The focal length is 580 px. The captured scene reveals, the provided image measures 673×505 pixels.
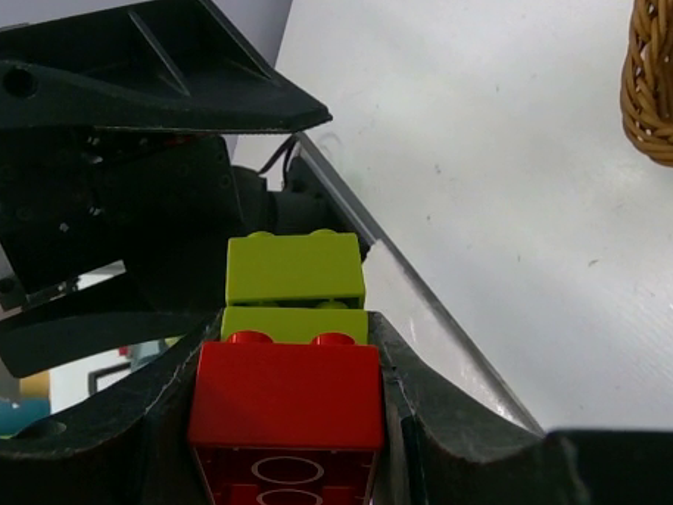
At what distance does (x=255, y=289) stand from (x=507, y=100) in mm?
332

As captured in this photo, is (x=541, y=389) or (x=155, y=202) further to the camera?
(x=541, y=389)

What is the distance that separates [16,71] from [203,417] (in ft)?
0.365

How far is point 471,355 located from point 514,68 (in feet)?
0.695

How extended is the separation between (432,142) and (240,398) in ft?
1.369

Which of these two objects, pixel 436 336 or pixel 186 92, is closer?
pixel 186 92

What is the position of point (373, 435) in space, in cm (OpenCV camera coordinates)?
(0.6, 3.1, 9.7)

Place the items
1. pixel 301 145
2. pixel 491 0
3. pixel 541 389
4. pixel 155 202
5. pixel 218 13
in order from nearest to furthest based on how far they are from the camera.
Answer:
pixel 218 13 < pixel 155 202 < pixel 541 389 < pixel 491 0 < pixel 301 145

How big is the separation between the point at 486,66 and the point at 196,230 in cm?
29.7

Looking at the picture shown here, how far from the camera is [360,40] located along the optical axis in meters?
0.594

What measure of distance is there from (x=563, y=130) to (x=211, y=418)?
33.9cm

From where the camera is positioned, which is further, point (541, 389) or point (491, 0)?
point (491, 0)

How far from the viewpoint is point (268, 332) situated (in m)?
0.128

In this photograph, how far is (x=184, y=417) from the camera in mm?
93

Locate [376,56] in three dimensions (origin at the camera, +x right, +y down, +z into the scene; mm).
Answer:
(39, -193, 567)

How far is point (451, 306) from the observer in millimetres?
463

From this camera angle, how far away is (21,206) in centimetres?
18.7

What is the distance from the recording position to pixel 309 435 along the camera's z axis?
0.322ft

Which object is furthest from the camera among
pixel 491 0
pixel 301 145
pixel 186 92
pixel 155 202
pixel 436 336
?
pixel 301 145

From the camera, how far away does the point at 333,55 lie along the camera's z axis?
2.108 feet

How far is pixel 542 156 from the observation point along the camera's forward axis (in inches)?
15.22

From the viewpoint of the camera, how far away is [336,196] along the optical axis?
60.5 cm

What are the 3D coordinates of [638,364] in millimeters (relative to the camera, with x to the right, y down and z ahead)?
(168, 62, 325)
